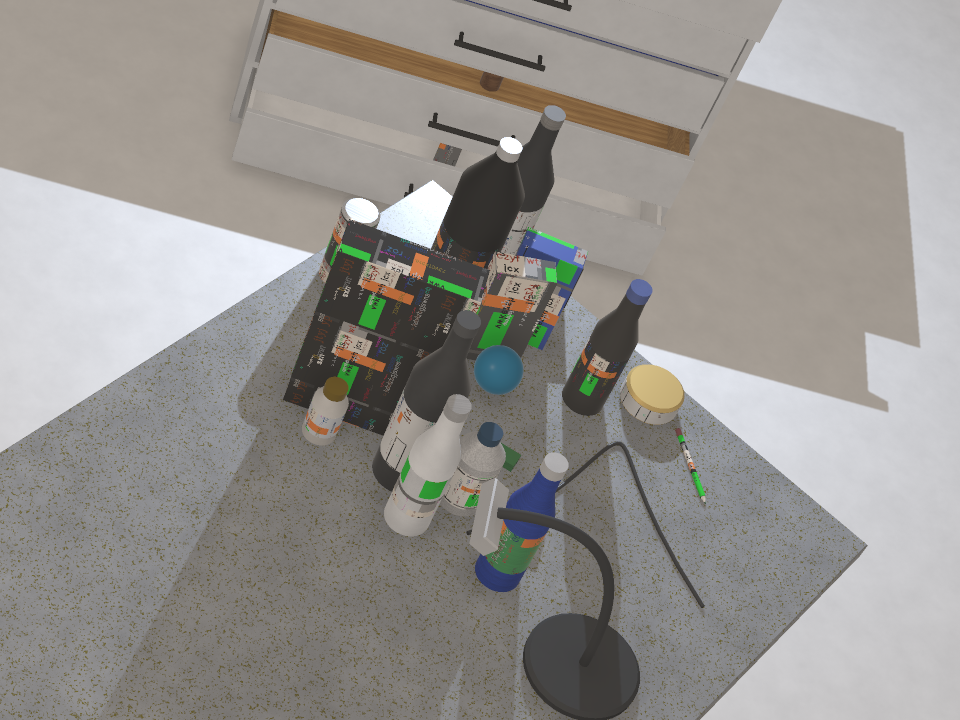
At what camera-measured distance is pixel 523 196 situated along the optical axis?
2801mm

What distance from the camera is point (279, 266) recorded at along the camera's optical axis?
3.802 metres

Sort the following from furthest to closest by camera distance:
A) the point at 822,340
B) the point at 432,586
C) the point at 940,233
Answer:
the point at 940,233 > the point at 822,340 > the point at 432,586

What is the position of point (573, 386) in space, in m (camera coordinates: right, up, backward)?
(0.126, -0.036, -2.891)

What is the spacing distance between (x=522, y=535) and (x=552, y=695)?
0.639ft

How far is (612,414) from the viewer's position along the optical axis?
2930mm

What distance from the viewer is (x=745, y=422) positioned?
3901 millimetres

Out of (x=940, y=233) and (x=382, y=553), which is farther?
(x=940, y=233)

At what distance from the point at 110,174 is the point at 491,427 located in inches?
55.28

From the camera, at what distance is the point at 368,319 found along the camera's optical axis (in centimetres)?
263.6

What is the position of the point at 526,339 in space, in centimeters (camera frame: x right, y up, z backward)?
(6.3, 2.8, -288.9)

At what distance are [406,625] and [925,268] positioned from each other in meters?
2.059

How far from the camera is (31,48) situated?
3968mm

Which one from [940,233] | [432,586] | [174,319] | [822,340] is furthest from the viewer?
[940,233]

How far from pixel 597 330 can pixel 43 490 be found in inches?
29.48

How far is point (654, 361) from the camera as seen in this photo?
12.900ft

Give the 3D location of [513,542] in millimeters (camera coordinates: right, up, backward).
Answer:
(41, -221, -2603)

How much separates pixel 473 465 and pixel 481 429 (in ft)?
0.155

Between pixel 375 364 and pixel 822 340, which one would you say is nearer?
pixel 375 364

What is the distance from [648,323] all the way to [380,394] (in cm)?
134.3

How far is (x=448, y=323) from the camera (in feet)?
8.577

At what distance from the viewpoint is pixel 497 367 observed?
9.318 ft
